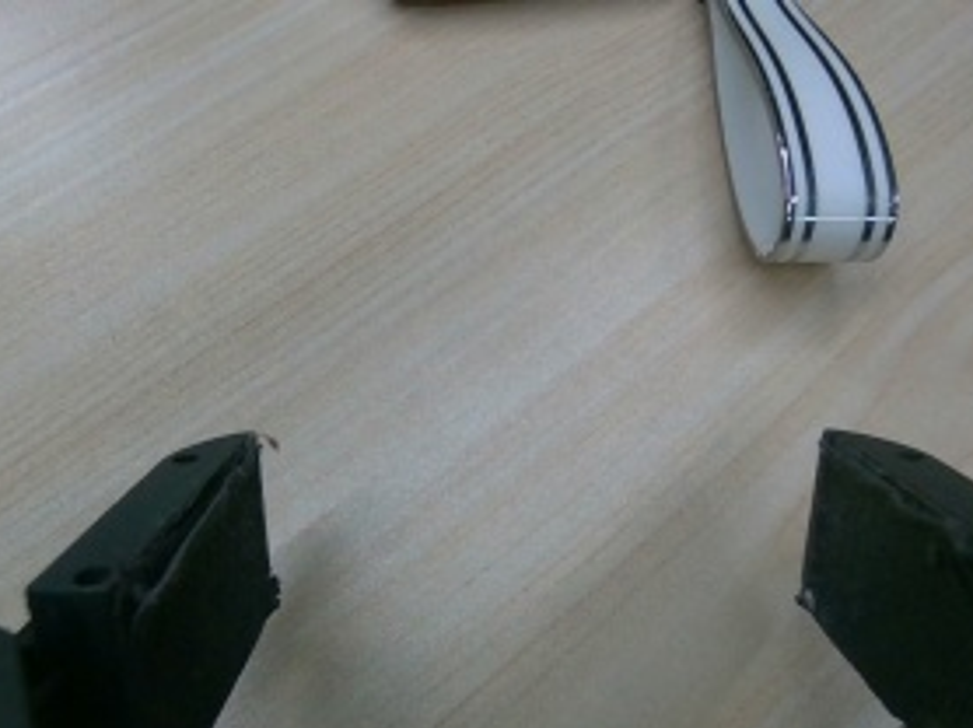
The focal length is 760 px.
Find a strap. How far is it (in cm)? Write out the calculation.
Location: (806, 141)
Opposite edges: (721, 140), (877, 117)
Size in the image = √((877 - 721)² + (140 - 117)²) = 158 px
Actual size ≈ 2.7 cm
Distance = focal length × actual size / size in the image = 760 × 2.7 / 158 = 13.0 cm
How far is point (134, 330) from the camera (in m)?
0.13
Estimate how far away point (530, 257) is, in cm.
13.2
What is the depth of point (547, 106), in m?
0.14
